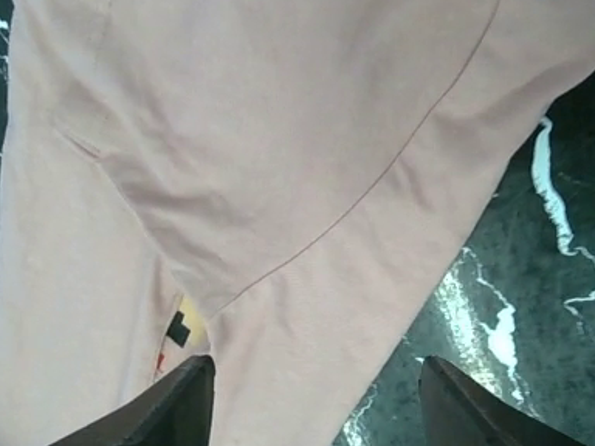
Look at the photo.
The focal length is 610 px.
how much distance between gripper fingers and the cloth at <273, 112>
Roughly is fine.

13 centimetres.

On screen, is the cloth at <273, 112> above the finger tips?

Yes.

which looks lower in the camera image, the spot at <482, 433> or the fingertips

The spot at <482, 433>.

